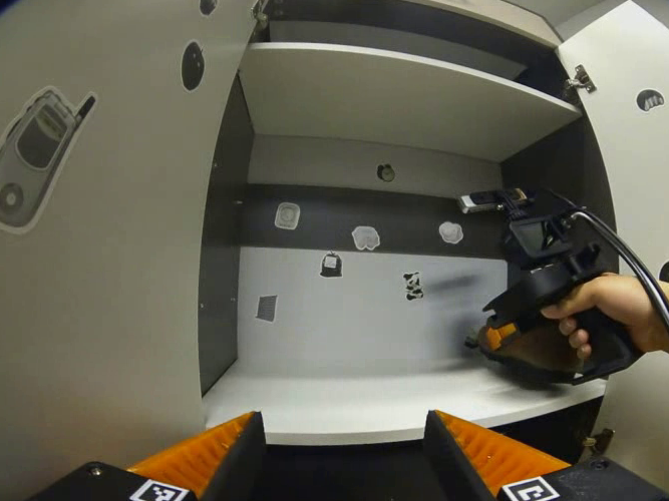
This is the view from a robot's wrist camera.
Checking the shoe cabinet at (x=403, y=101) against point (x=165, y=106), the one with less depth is point (x=165, y=106).
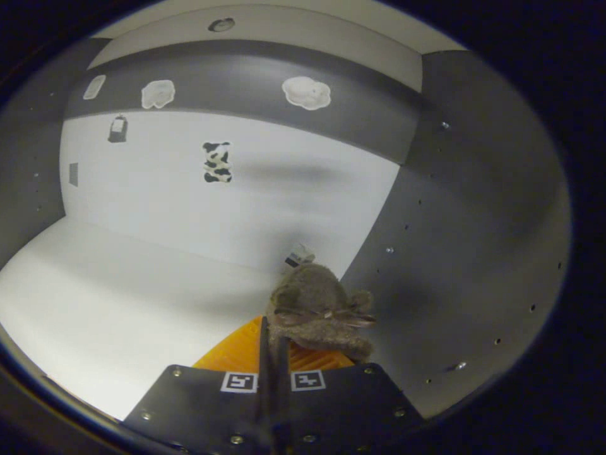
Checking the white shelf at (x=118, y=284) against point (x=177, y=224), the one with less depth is the white shelf at (x=118, y=284).
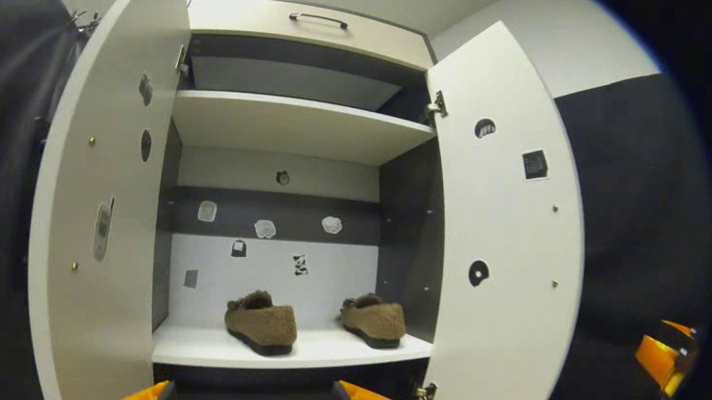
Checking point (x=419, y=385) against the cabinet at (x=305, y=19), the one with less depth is point (x=419, y=385).
